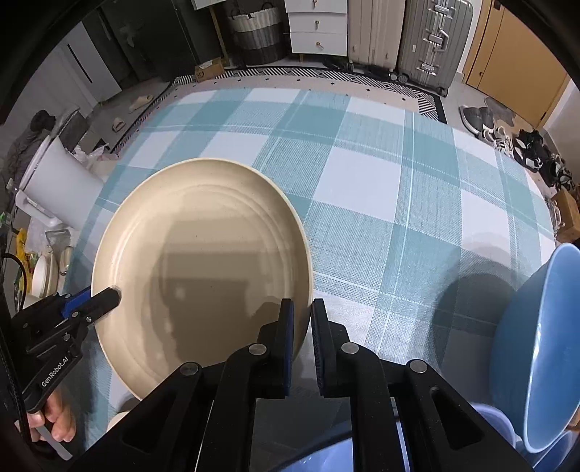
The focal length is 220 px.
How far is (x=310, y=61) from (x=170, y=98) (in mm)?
1115

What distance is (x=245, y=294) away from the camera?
157mm

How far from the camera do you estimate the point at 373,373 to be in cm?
6.1

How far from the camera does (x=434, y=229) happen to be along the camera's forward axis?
188 mm

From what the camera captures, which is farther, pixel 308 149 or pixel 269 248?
pixel 308 149

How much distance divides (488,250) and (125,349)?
371mm

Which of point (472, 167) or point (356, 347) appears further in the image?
point (472, 167)

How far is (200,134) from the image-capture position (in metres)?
0.26

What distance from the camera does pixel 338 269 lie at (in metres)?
0.18

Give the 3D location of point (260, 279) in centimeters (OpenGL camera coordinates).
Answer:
(-2.9, -2.2, -16.0)

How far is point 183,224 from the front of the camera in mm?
174

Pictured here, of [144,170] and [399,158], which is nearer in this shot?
[399,158]

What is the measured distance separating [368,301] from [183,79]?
7.240 ft

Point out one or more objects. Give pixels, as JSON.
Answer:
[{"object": "blue bowl", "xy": [536, 348]}, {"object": "white bin", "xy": [61, 185]}]

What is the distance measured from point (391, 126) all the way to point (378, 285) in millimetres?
210

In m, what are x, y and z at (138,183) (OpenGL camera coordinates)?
(-0.234, 0.095, -0.247)

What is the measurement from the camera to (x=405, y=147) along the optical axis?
0.23 m

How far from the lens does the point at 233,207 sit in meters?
0.17
